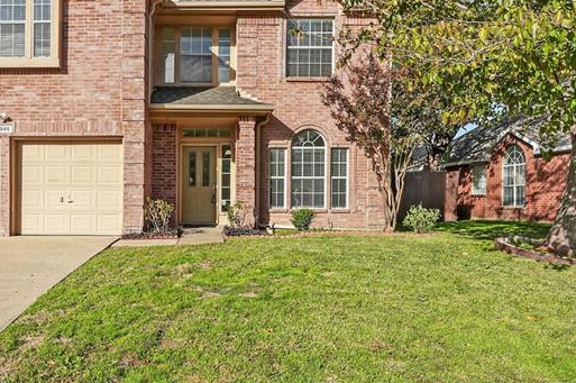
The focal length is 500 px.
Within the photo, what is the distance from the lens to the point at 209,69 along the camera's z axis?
13430 millimetres

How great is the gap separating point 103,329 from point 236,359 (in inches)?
54.6

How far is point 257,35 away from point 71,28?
190 inches

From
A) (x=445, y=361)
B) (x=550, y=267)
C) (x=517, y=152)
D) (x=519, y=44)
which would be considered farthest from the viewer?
(x=517, y=152)

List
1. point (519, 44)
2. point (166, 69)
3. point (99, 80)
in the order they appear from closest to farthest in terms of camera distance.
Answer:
point (519, 44) < point (99, 80) < point (166, 69)

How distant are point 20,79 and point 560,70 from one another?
1021cm

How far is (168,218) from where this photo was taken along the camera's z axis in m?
12.1

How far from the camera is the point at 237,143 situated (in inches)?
498

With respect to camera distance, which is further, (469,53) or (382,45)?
(382,45)

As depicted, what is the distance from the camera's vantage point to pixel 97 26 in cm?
1098

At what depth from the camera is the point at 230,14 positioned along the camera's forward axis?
43.1 feet

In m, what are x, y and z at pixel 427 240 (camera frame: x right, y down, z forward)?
(2.85, 1.05, 11.38)

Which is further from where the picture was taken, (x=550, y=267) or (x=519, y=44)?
(x=550, y=267)

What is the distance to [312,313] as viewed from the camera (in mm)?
5489

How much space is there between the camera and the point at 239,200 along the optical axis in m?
12.6

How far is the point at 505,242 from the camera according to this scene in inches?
428

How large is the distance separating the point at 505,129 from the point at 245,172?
12184 mm

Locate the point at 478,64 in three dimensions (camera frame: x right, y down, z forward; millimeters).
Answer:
(2485, -1707, 7342)

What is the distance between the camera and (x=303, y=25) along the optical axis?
13.8 m

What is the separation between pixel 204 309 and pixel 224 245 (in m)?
3.94

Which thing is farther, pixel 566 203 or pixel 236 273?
pixel 566 203

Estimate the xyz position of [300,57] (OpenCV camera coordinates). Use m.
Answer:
(0.23, -3.56, 13.69)

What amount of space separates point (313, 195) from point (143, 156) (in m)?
4.81
